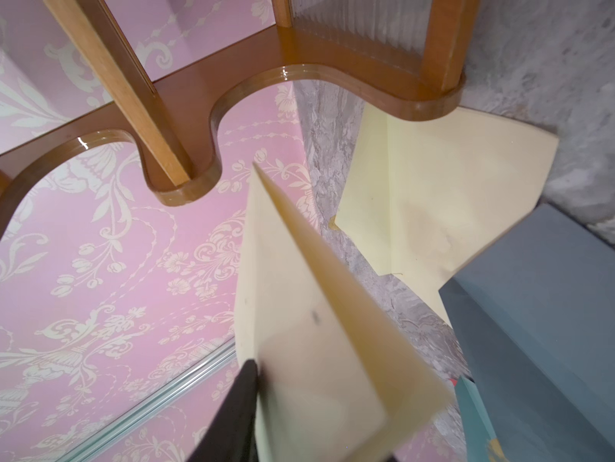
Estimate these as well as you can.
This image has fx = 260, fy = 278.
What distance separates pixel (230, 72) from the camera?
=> about 0.195m
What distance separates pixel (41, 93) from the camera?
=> about 0.227m
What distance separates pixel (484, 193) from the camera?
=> about 0.175m
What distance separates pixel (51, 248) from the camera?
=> about 0.315m
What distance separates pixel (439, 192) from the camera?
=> about 0.208m
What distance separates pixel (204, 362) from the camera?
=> about 0.719m
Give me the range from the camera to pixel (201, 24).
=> about 0.266m
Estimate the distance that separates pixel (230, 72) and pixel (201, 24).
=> about 0.129m
